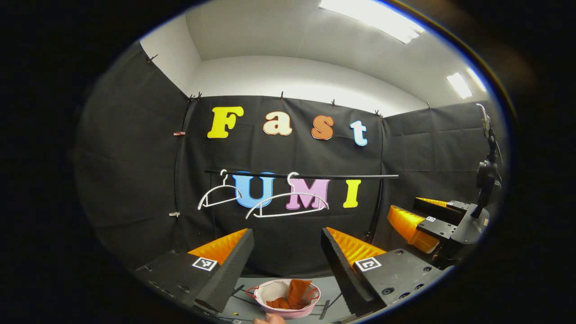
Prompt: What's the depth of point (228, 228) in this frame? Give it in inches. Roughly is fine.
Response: about 37 inches

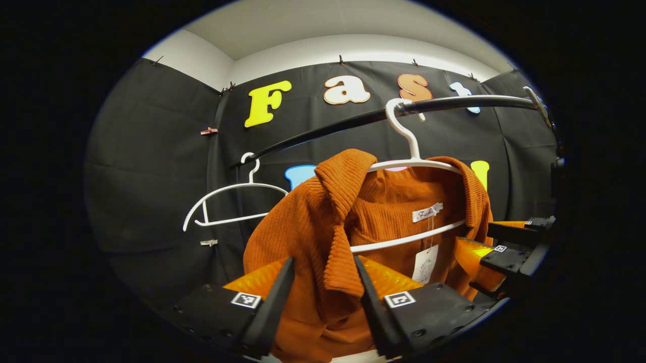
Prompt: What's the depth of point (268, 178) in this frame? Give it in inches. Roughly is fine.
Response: about 28 inches

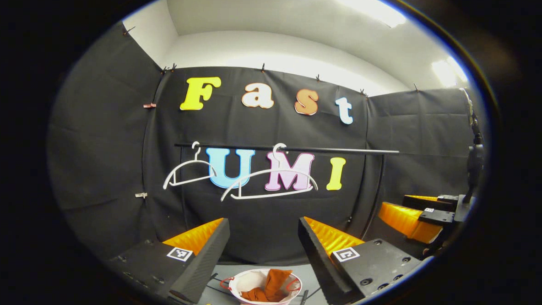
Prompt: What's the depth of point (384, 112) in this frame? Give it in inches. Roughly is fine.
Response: about 39 inches

